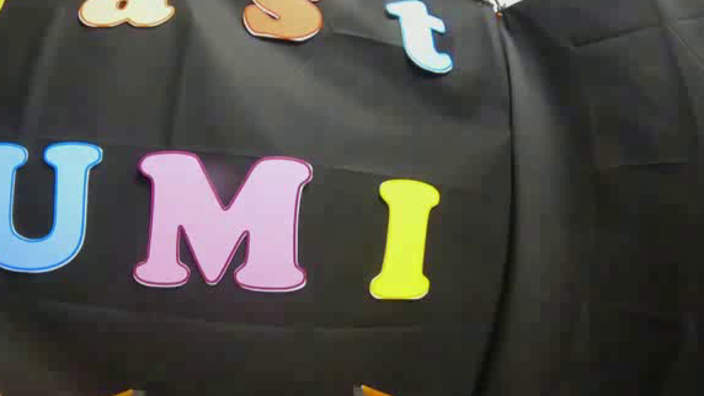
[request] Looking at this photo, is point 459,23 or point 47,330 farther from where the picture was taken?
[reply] Point 459,23
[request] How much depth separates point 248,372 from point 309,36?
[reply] Approximately 17.1 cm
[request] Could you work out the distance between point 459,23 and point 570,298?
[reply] Approximately 97.8 cm
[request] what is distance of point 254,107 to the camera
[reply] Approximately 87.7 cm
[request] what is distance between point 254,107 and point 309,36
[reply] Approximately 28.5 cm
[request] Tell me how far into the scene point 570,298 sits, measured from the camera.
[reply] Approximately 95.5 cm
